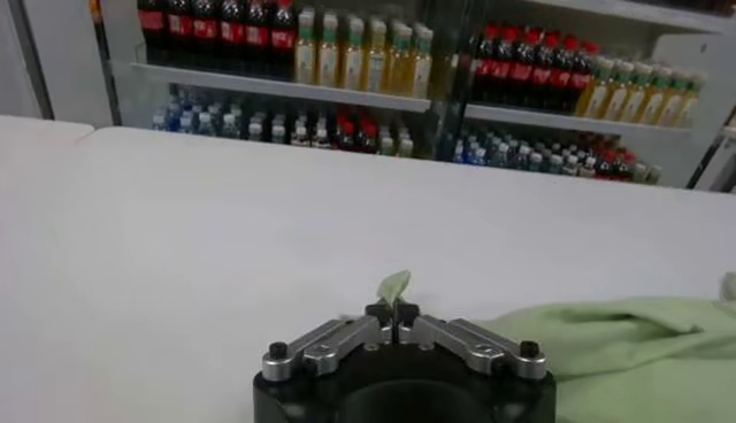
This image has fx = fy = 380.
1. From where this photo was taken, how far away is the point at 315,59?
115.3 centimetres
2. How far from the point at 315,59 is the point at 615,118?
105.9 centimetres
3. I need to know: is the point at 170,69 over 140 centimetres from the camera? True or false?
False
4. i need the depth for the point at 707,61
133.0 centimetres
5. Compute the depth of the point at 634,146 in camera coordinates.
164.4 centimetres
6. What is the distance between the point at 170,69 and the point at 97,338, measured point to point?
108.0 centimetres
